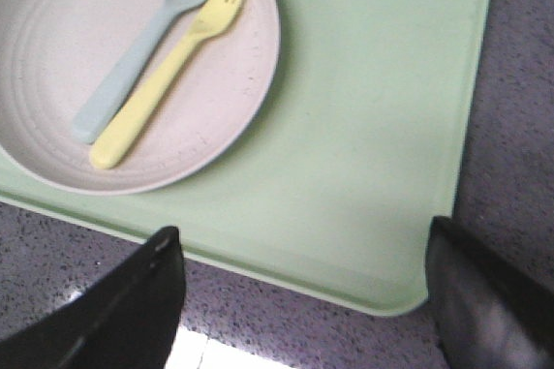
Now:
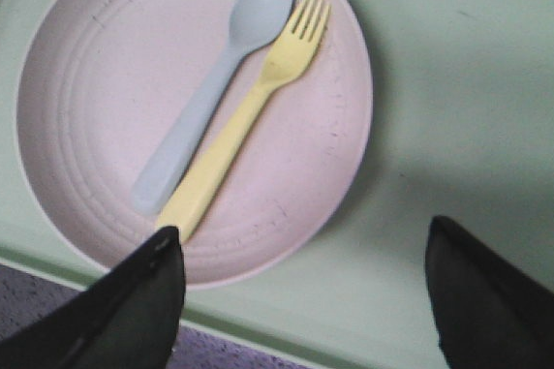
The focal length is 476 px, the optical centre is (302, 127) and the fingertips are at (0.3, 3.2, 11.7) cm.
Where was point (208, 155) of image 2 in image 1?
[141, 92]
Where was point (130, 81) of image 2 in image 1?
[78, 36]
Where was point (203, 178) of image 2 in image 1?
[136, 111]
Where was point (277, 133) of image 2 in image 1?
[202, 77]
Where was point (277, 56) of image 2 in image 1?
[205, 15]
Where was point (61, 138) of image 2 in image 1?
[13, 81]
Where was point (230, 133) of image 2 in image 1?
[161, 74]
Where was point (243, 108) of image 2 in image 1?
[174, 55]
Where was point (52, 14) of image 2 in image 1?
out of view
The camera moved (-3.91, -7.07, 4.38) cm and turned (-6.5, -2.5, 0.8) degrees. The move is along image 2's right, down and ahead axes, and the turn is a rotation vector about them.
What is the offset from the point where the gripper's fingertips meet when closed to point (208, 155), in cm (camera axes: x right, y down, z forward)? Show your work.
In image 1: (141, 92)
Lens distortion: small
With the camera's turn undone = (141, 92) rotated by (6.5, 2.5, -0.8) degrees = (161, 40)
Parallax in y = 40 − 155 = -115 px
Pixels from centre = 40 − 127 = -87 px
Depth = (focal length × move down − pixels from centre × move ahead) ÷ parallax = (476 × (-7.07) − (-87) × 4.38) ÷ (-115) = (-3365.32 − (-381.06)) ÷ (-115) = -2984.26 ÷ (-115) = 26.0 cm
Right of the camera = (x − centre x) × depth ÷ focal length = (208 − 302) × 26.0 ÷ 476 = -5.1 cm
Down from the camera = (y − centre y) × depth ÷ focal length = (155 − 127) × 26.0 ÷ 476 = 1.5 cm
From the fingertips = (right, down, depth) − fingertips = (-5.1, 1.5, 26.0) − (0.3, 3.2, 11.7) = (-5.4, -1.7, 14.3) cm
Between the fingers? no
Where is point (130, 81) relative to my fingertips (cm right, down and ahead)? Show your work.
In image 1: (78, 36)
Lens distortion: small
With the camera's turn undone = (78, 36) rotated by (6.5, 2.5, -0.8) degrees = (95, -16)
Parallax in y = -16 − 81 = -97 px
Pixels from centre = -16 − 127 = -143 px
Depth = (focal length × move down − pixels from centre × move ahead) ÷ parallax = (476 × (-7.07) − (-143) × 4.38) ÷ (-97) = (-3365.32 − (-626.34)) ÷ (-97) = -2738.98 ÷ (-97) = 28.2 cm
Right of the camera = (x − centre x) × depth ÷ focal length = (130 − 302) × 28.2 ÷ 476 = -10.2 cm
Down from the camera = (y − centre y) × depth ÷ focal length = (81 − 127) × 28.2 ÷ 476 = -2.7 cm
From the fingertips = (right, down, depth) − fingertips = (-10.2, -2.7, 28.2) − (0.3, 3.2, 11.7) = (-10.5, -5.9, 16.5) cm
Between the fingers? no
